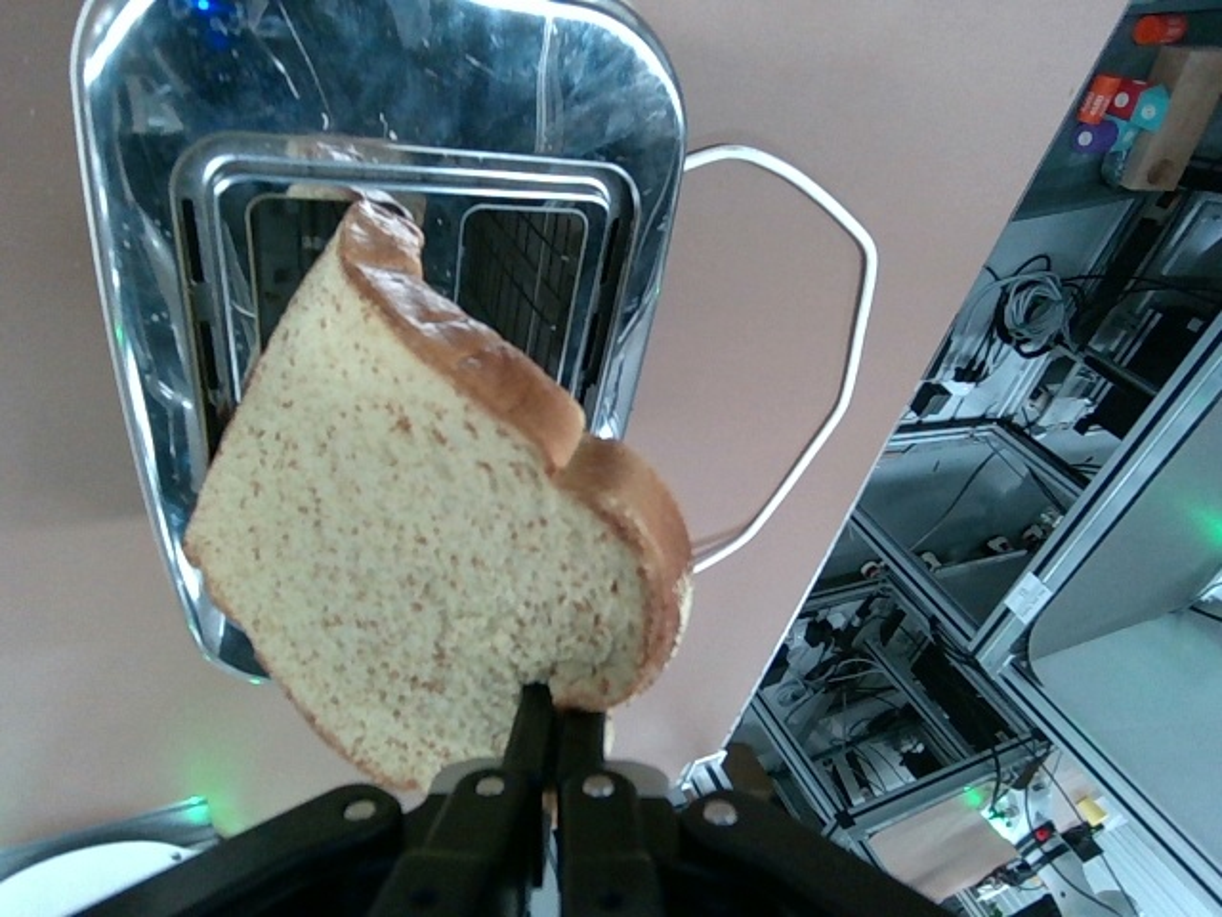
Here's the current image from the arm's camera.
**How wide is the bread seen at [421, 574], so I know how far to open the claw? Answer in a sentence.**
Measured across, the bread seen at [421, 574] comes to 4.2 in.

